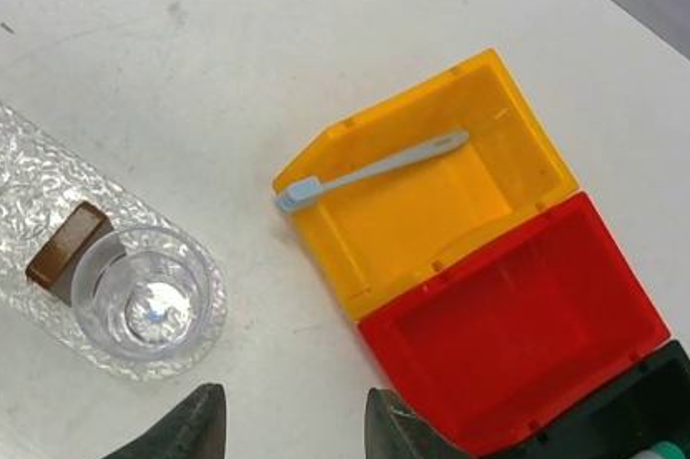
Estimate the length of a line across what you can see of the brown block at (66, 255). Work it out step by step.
Physical size: about 5.7 cm
Endpoints: (45, 288), (97, 210)
Size in pixels = sqrt((97 - 45)^2 + (288 - 210)^2) = 94 px
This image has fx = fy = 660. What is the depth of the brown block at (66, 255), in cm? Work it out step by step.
Depth = focal length * physical size / size in pixels = 660 * 5.7 / 94 = 40.0 cm
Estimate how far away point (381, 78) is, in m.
0.534
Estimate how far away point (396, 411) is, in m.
0.121
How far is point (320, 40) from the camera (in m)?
0.532
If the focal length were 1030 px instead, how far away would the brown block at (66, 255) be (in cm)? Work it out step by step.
Depth = focal length * physical size / size in pixels = 1030 * 5.7 / 94 = 62.5 cm
